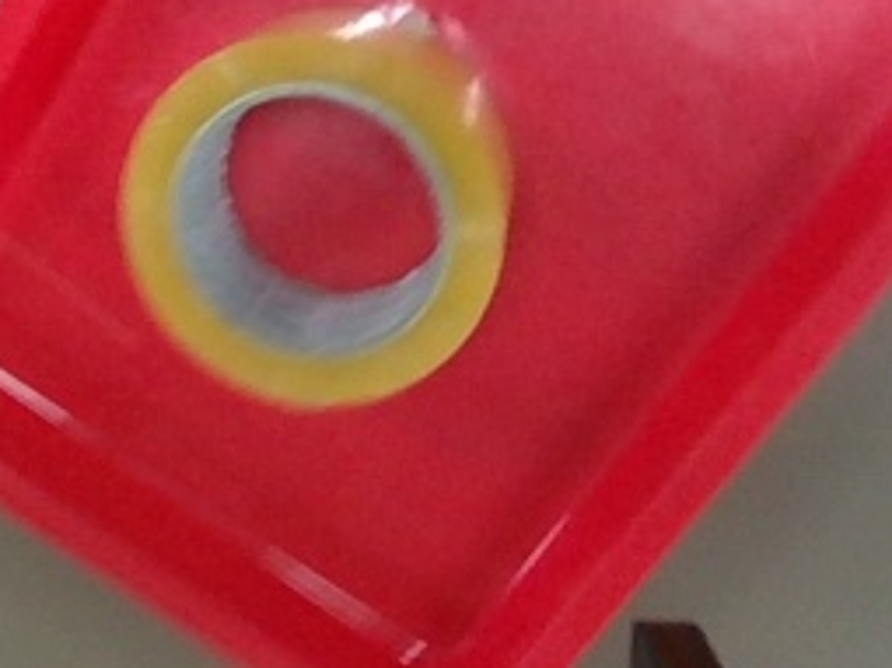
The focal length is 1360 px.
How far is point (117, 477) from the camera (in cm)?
46.8
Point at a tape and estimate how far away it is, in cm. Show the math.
Location: (299, 344)
Opposite edges: (120, 211), (508, 211)
Size in pixels = 508 - 120 = 388 px
True size ≈ 11.4 cm
Depth = focal length × true size / size in pixels = 1360 × 11.4 / 388 = 40.0 cm
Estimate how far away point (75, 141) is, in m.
0.448
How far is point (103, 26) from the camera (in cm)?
43.6
